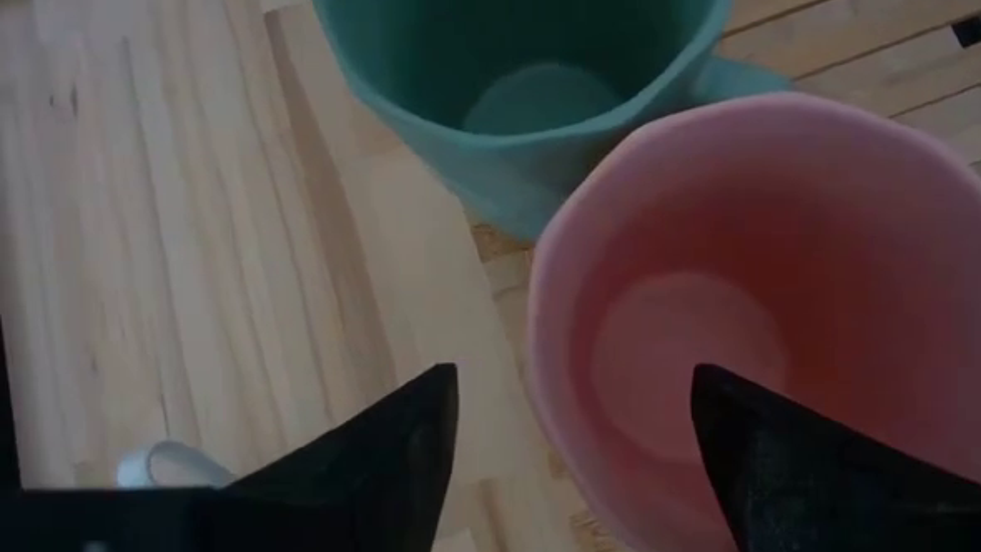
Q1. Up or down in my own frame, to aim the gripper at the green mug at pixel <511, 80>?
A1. up

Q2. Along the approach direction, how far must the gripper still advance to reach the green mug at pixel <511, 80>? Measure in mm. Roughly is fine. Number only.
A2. 129

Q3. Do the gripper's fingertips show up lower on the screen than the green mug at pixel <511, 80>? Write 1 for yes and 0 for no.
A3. 1

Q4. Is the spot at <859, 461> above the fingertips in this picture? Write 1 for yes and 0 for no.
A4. 0

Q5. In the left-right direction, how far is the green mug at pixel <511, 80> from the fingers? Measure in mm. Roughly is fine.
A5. 20 to the left

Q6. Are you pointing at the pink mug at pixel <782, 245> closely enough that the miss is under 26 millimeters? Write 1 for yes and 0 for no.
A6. 0

